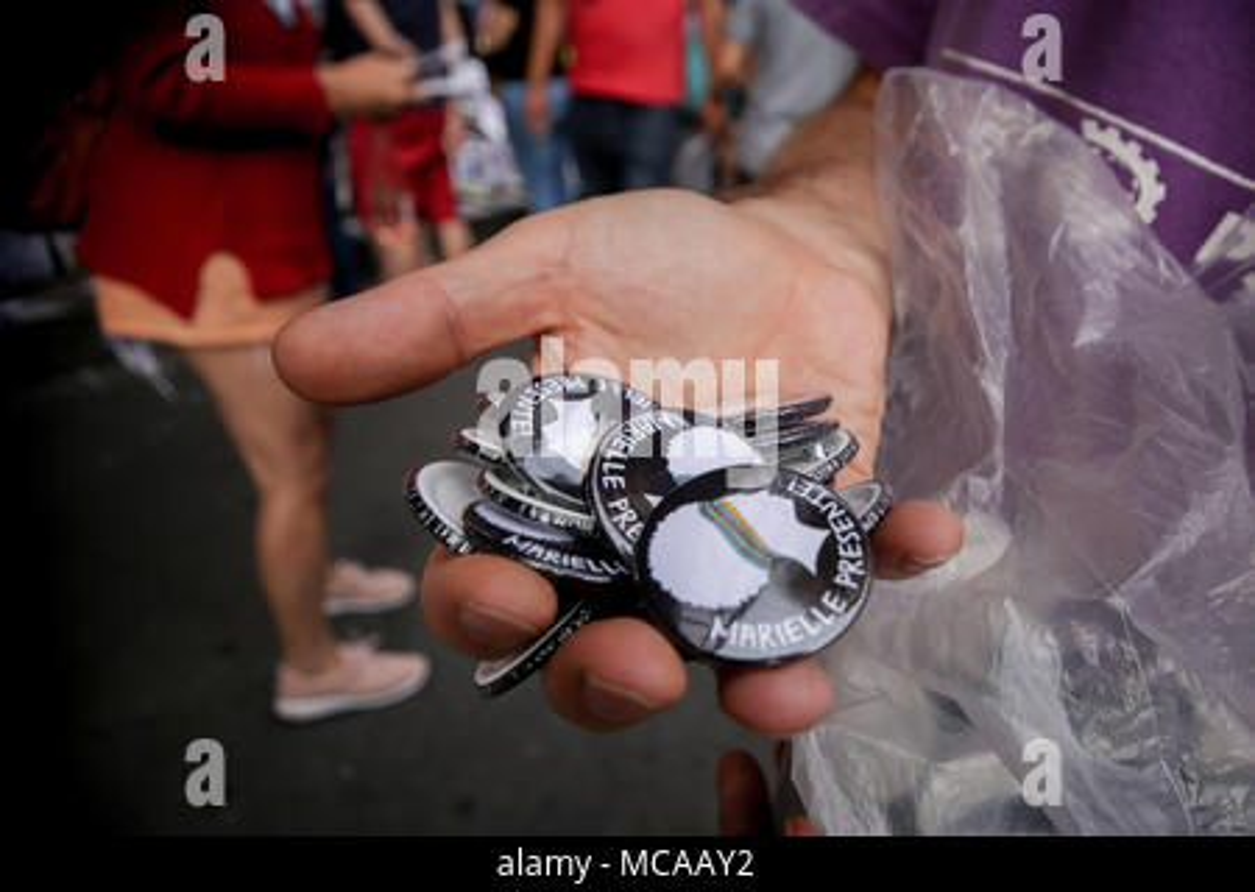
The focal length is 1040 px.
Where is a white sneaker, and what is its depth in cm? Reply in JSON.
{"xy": [350, 684], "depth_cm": 162.4}
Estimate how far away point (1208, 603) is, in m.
0.889
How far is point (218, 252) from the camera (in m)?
1.249
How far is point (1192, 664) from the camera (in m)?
0.869
